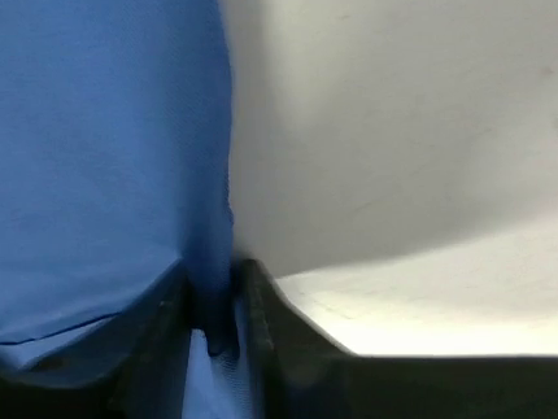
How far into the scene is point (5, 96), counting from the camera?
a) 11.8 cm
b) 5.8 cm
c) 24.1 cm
a)
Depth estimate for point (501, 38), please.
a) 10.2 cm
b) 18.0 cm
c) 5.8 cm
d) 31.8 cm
a)
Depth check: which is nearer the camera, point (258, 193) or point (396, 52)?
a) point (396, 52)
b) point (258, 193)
a)
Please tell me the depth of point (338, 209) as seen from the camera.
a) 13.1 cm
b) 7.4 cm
a)
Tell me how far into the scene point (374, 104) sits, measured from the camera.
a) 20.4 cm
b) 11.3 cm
b)
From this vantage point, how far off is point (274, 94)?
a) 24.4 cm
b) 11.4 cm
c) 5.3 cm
b)
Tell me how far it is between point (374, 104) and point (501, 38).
2.7 cm
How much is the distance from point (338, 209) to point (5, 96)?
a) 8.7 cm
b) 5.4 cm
a)
